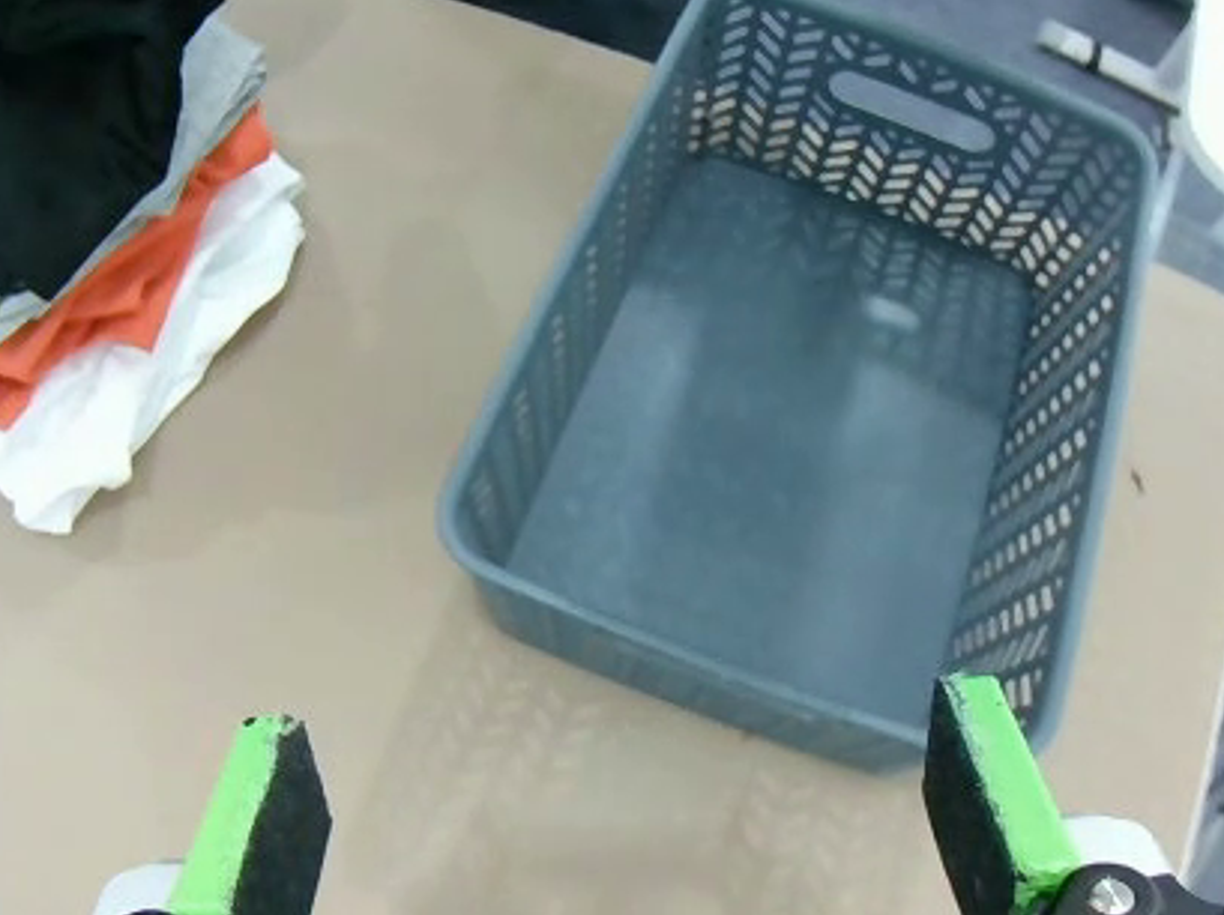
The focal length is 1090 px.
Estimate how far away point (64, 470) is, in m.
0.427
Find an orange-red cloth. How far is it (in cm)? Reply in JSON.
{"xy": [118, 306], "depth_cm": 42.3}
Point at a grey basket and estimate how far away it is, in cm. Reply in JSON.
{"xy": [782, 470], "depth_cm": 50.5}
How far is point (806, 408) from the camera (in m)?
0.519
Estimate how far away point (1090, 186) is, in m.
0.489
